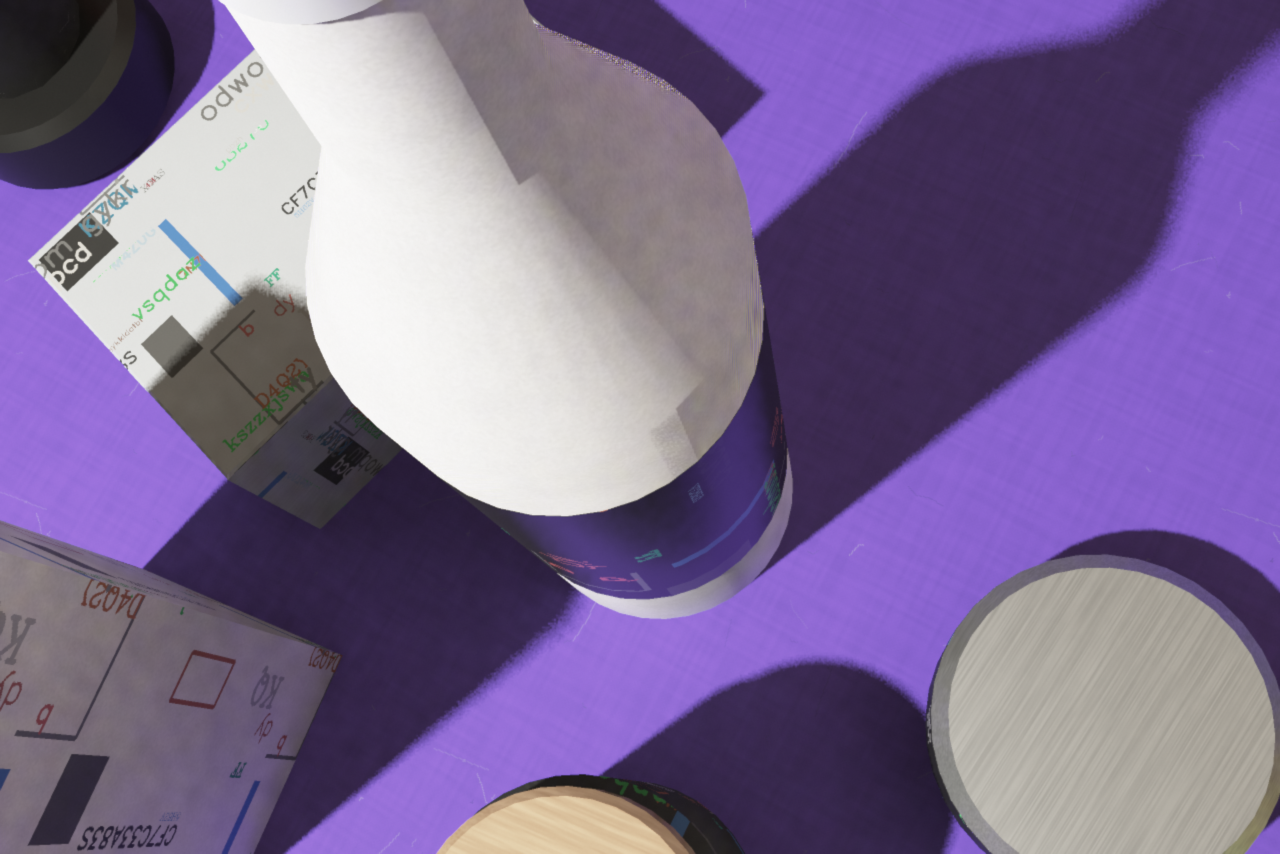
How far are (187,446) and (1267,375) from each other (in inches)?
12.51

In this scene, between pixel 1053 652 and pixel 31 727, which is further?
pixel 1053 652

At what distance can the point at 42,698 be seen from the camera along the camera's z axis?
0.28 metres

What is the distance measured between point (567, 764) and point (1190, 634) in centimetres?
16.9

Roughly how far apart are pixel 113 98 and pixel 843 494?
25.4 cm

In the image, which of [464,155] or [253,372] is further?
[253,372]

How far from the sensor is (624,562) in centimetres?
31.6

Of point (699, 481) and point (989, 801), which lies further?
point (989, 801)

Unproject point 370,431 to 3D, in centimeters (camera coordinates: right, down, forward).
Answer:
(-7.6, 0.1, 40.6)

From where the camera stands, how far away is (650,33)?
0.46 meters

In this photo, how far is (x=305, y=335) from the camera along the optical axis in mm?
371

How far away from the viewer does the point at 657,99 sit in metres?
0.22

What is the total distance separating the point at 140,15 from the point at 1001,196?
0.893 ft

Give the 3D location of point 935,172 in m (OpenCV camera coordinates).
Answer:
(0.089, -0.076, 0.431)

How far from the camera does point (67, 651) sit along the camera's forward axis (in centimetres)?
28.0

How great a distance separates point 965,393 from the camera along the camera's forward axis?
41.3cm

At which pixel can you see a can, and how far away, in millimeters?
(1105, 716), 352 millimeters

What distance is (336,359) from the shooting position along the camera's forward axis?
9.18 inches
